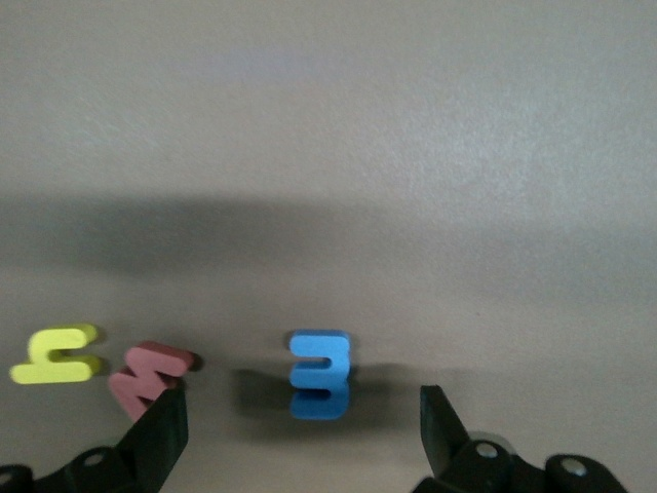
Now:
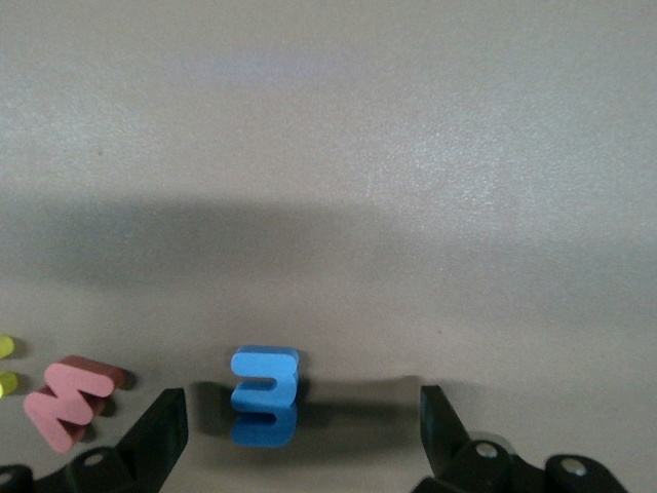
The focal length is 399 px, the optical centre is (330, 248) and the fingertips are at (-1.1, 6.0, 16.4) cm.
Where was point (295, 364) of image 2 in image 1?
[347, 345]
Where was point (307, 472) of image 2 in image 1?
[358, 443]
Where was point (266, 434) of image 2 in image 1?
[322, 408]
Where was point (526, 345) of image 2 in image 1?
[558, 325]
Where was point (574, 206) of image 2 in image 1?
[603, 196]
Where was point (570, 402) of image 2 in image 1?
[599, 376]
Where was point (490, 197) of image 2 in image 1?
[523, 189]
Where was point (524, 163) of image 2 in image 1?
[555, 157]
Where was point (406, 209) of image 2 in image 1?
[445, 202]
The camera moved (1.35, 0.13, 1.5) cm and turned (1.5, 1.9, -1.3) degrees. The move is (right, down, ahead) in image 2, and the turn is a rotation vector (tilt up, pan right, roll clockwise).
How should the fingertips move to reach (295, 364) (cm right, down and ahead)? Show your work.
Same point in image 1: (347, 345)
Lens distortion: small
Corrected for the turn = (347, 345) rotated by (-1.5, -1.9, 1.3) degrees = (331, 356)
Disparity in x = 331 - 295 = 36 px
Pixels from centre = 331 - 330 = 1 px
Depth = (focal length × move right - pixels from centre × move ahead) / disparity = (399 × 1.35 - 1 × 1.5) / 36 = (538.65 - 1.5) / 36 = 537.15 / 36 = 14.9 cm
Right of the camera = (x - centre x) × depth / focal length = (295 - 330) × 14.9 / 399 = -1.3 cm
Down from the camera = (y - centre y) × depth / focal length = (364 - 248) × 14.9 / 399 = 4.3 cm
Offset = (right, down, depth) - fingertips = (-1.3, 4.3, 14.9) - (-1.1, 6.0, 16.4) = (-0.2, -1.7, -1.5) cm
Would the fingertips close on that exact spot? maybe
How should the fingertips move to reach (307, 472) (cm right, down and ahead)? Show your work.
Same point in image 1: (358, 443)
Lens distortion: small
Corrected for the turn = (358, 443) rotated by (-1.5, -1.9, 1.3) degrees = (340, 456)
Disparity in x = 340 - 307 = 33 px
Pixels from centre = 340 - 330 = 10 px
Depth = (focal length × move right - pixels from centre × move ahead) / disparity = (399 × 1.35 - 10 × 1.5) / 33 = (538.65 - 15) / 33 = 523.65 / 33 = 15.9 cm
Right of the camera ≈ -0.9 cm
Down from the camera ≈ 9.1 cm
Offset = (right, down, depth) - fingertips = (-0.9, 9.1, 15.9) - (-1.1, 6.0, 16.4) = (0.2, 3.1, -0.5) cm
Would the fingertips close on that exact spot? no
